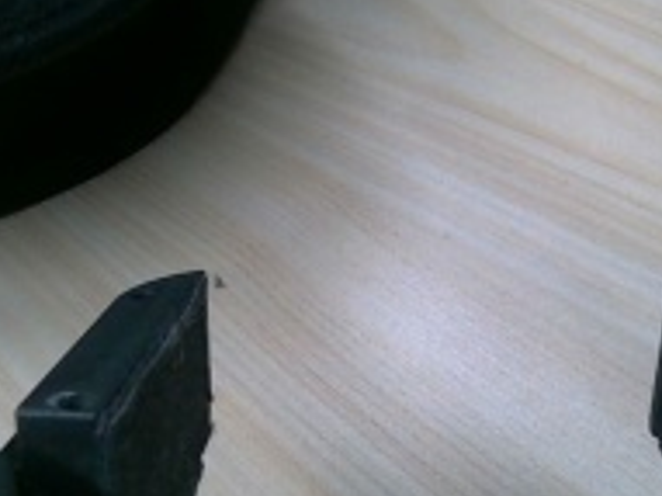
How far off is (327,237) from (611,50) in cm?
8.8

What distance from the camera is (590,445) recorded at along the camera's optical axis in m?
0.131

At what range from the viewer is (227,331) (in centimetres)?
16.0

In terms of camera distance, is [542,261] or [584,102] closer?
[542,261]

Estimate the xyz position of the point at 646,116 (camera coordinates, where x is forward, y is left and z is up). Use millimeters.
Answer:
(174, -74, 31)

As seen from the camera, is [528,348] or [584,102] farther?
[584,102]

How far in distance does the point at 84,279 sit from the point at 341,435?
73 millimetres

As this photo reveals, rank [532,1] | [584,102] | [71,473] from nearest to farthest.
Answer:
[71,473]
[584,102]
[532,1]

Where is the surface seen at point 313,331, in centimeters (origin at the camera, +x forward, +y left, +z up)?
(15.6, 0.3, -1.7)

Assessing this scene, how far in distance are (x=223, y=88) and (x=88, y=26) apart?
6.1 centimetres

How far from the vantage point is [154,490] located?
77mm

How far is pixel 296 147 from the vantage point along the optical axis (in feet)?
0.617

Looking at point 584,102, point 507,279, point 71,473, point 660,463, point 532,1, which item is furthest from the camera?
point 532,1

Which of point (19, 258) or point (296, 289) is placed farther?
point (19, 258)

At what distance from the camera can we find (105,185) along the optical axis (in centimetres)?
19.2

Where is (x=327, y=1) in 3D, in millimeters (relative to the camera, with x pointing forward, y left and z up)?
(220, 1, 71)

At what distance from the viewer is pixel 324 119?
19.2 cm

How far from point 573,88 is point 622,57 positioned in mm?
16

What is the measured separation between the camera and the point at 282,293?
0.535 ft

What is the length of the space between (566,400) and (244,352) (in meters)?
0.065

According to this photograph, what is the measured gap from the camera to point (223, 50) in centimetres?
21.5

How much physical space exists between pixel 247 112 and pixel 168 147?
2.2 cm

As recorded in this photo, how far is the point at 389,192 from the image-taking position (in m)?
0.174
